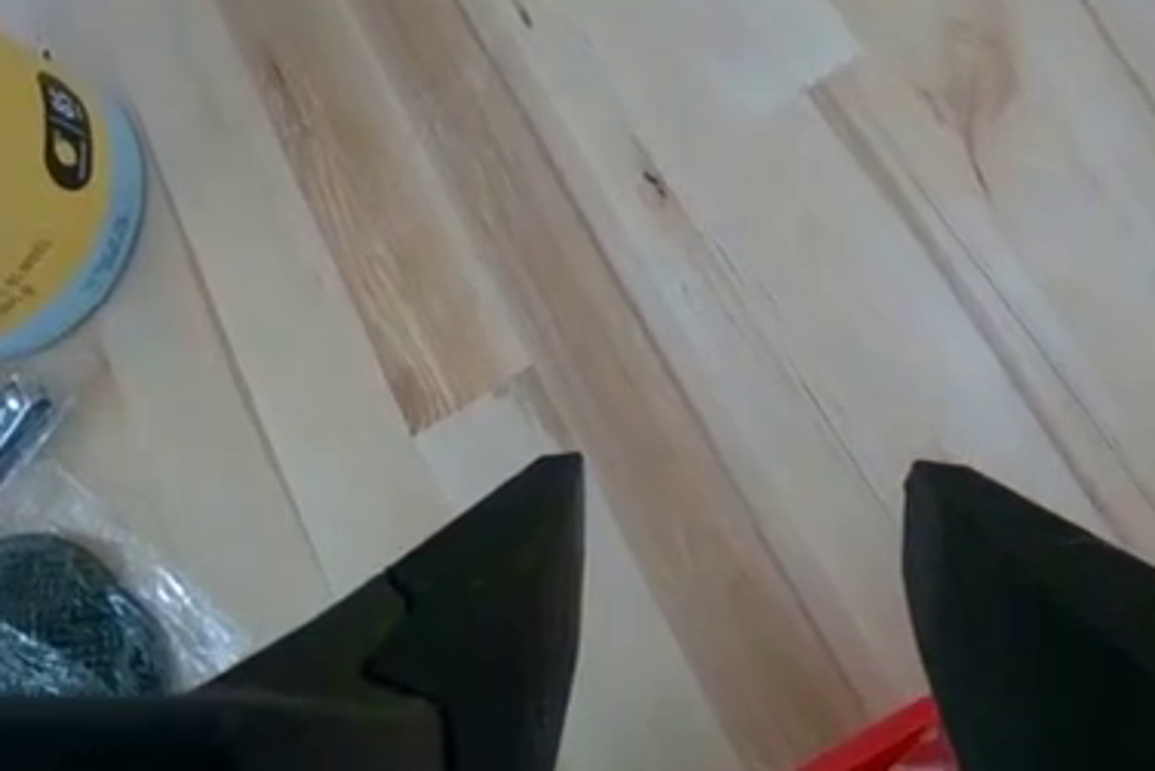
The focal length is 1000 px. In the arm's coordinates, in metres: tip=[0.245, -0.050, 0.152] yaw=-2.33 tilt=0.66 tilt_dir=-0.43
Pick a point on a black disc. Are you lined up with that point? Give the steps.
Black disc: pixel (38, 628)
Going straight down, the gripper lands at: (840, 547)
Error right in the image ≈ -0.243 m
Error up in the image ≈ -0.024 m
Image right, in the arm's axes = (cos(yaw), sin(yaw)) = (cos(-2.33), sin(-2.33)) = (-0.688, -0.725)
Image up, in the arm's axes = (-sin(yaw), cos(yaw)) = (0.725, -0.688)
Move = error right × image right + error up × image up = -0.243 × (-0.688, -0.725) + (-0.024) × (0.725, -0.688) = (0.150, 0.193) m
Goal = tip + move = (0.245, -0.050) + (0.150, 0.193) = (0.395, 0.143) m
Distance to move = √(0.150² + 0.193²) = 0.244 m
Lined up (within 0.02 m)? 0.244 ≥ 0.02, so no
